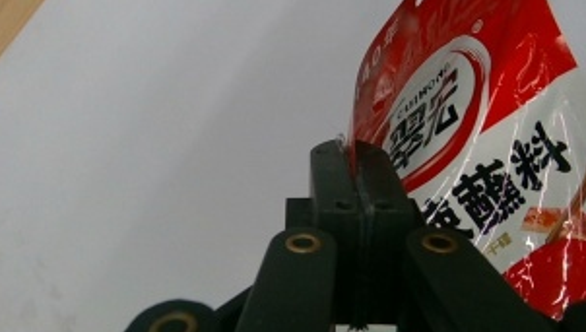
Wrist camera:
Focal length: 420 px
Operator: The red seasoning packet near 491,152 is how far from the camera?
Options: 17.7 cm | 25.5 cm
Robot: 17.7 cm
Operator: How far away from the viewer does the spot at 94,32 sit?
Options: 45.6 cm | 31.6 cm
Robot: 31.6 cm
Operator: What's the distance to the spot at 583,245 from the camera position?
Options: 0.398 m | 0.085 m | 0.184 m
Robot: 0.184 m
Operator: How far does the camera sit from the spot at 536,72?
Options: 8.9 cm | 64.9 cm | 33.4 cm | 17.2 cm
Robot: 17.2 cm
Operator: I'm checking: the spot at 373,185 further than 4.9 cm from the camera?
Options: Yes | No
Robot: Yes
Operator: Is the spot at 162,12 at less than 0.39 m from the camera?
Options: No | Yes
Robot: Yes
